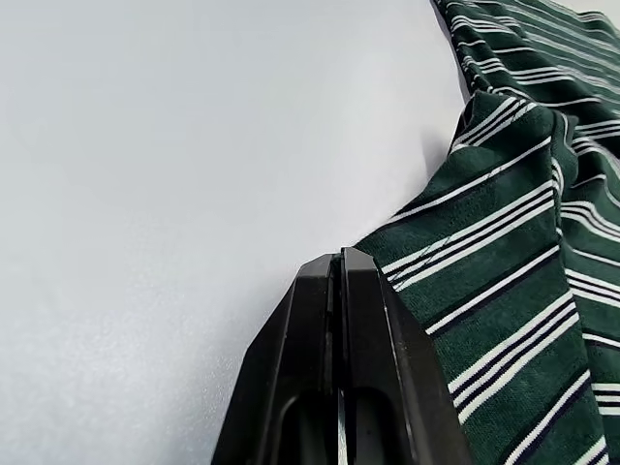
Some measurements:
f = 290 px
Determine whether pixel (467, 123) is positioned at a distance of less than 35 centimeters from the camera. Yes
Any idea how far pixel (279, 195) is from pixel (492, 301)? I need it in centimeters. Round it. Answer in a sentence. The vector from pixel (279, 195) to pixel (492, 301) has a length of 10 centimeters.
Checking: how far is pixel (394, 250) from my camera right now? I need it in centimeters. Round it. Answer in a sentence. Measured from the camera, pixel (394, 250) is 12 centimeters away.
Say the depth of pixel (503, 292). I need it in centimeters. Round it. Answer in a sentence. The range from the camera to pixel (503, 292) is 12 centimeters.
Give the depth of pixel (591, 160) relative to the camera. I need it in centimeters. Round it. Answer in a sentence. The distance from the camera to pixel (591, 160) is 16 centimeters.
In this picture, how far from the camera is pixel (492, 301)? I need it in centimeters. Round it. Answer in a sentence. From the viewpoint of this photo, pixel (492, 301) is 12 centimeters away.
